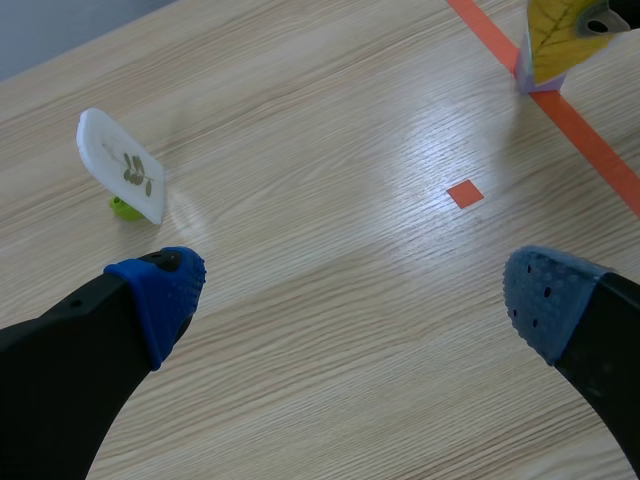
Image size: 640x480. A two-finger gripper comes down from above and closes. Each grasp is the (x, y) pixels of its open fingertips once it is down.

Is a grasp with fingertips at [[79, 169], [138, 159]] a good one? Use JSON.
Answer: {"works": true}

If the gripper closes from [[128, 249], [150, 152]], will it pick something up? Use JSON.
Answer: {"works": false, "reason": "misses"}

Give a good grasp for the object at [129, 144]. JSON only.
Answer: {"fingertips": [[99, 200], [126, 113]]}

